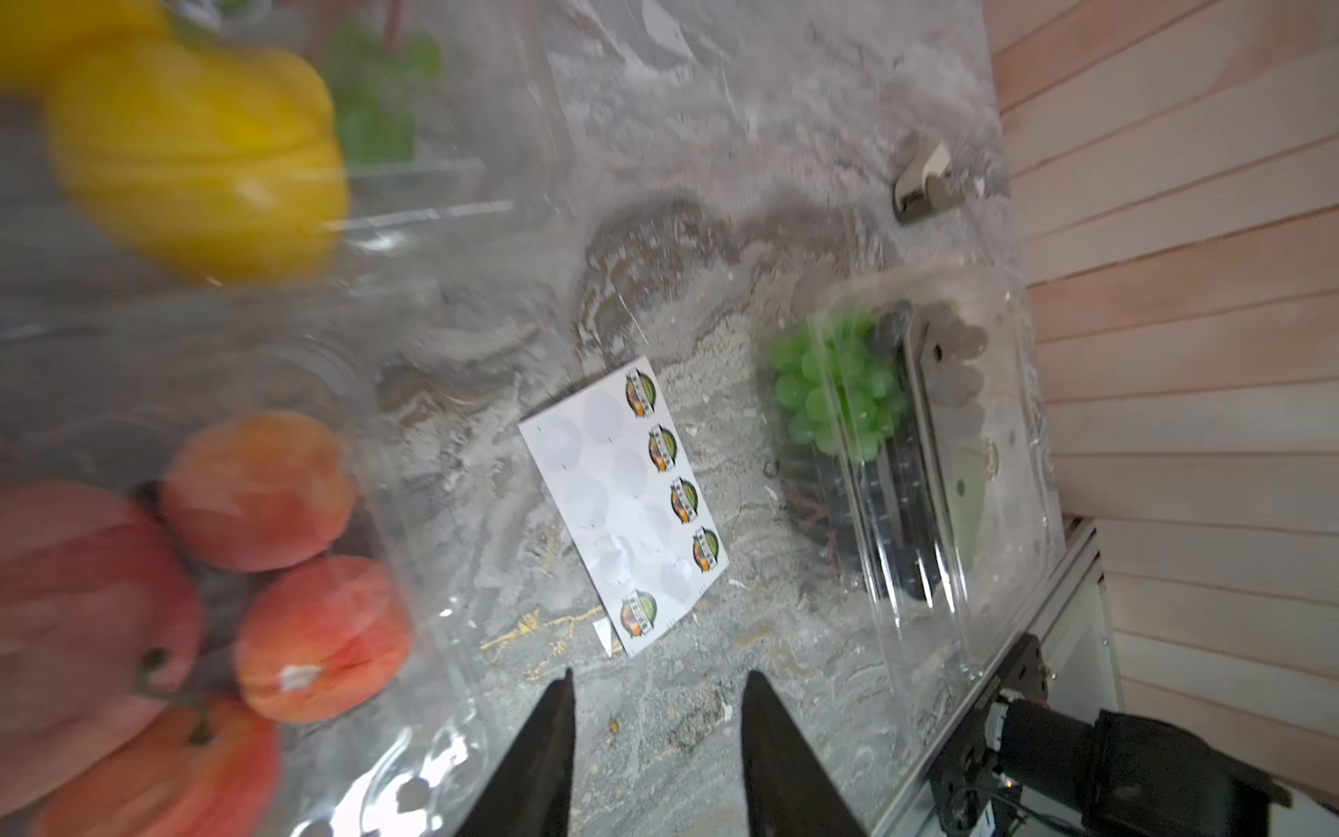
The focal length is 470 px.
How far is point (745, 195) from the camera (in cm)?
27.6
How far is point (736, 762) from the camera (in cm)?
26.0
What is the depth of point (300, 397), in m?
0.162
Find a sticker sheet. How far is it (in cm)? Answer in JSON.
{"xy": [627, 501], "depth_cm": 22.6}
